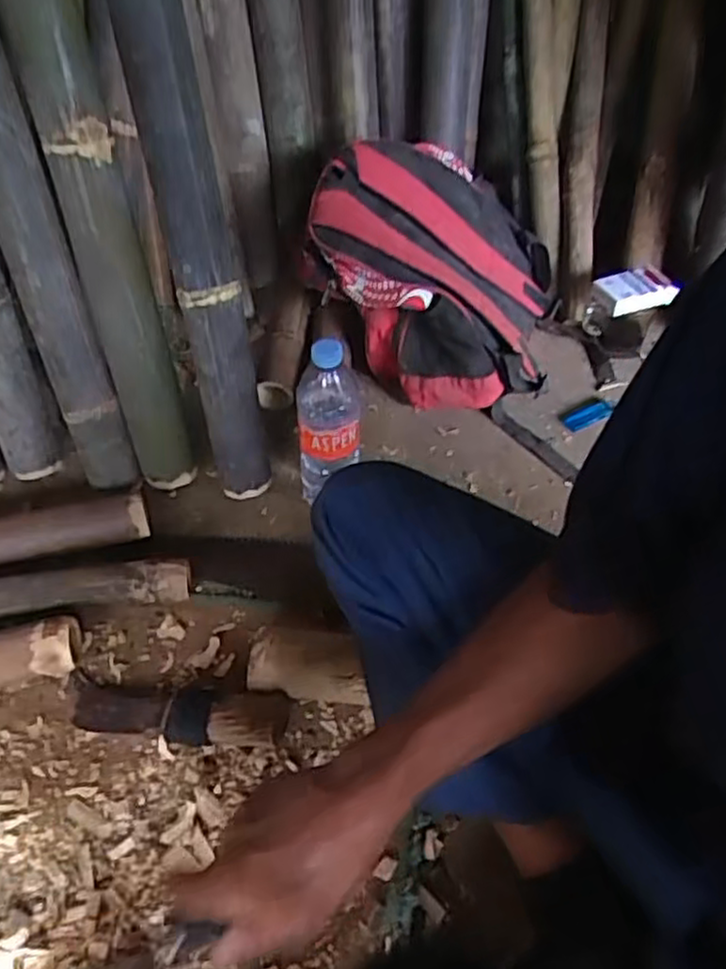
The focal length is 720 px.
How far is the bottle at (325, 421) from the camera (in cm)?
82.8
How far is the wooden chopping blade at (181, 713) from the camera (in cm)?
71.1
